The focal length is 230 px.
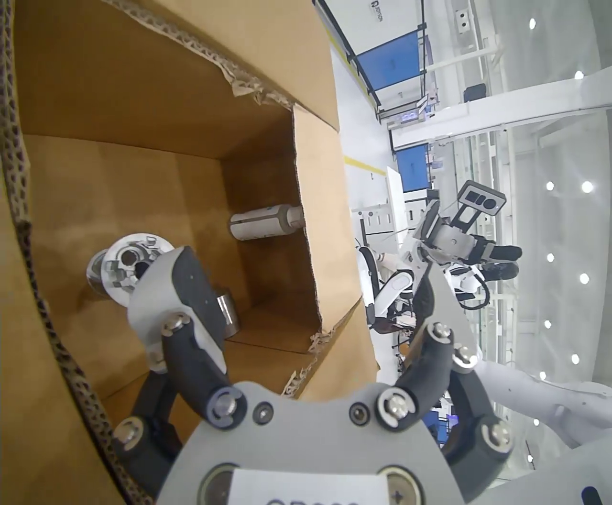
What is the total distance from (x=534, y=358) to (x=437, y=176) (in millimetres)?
5183

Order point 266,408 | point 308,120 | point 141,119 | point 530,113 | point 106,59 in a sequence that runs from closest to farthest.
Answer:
point 266,408, point 106,59, point 141,119, point 308,120, point 530,113

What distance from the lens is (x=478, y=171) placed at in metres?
5.381

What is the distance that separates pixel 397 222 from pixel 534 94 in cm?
486.7

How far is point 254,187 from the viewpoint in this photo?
0.334 metres

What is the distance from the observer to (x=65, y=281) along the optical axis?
0.162 metres

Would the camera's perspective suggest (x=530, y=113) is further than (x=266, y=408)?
Yes

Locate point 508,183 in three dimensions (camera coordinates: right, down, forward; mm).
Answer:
(4658, -1652, 5214)

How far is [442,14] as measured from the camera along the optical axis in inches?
157.51

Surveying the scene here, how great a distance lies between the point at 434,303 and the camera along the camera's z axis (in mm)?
92

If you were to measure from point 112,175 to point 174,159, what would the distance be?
0.070 metres

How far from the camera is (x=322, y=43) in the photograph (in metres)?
0.251

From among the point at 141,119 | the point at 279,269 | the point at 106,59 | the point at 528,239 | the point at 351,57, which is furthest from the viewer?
the point at 528,239

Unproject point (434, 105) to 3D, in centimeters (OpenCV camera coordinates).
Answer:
(263.3, -317.8, 478.4)

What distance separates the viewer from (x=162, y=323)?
0.254ft

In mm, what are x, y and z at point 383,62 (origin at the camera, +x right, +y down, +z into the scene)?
(1088, -2921, 3366)

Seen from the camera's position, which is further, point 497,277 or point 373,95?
point 373,95

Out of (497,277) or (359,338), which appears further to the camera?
(497,277)

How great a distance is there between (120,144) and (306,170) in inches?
6.93

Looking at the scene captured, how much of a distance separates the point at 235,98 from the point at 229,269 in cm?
20.7

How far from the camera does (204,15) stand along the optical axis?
0.108 meters

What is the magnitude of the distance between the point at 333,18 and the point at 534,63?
4.160 metres

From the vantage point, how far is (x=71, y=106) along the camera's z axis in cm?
13.6
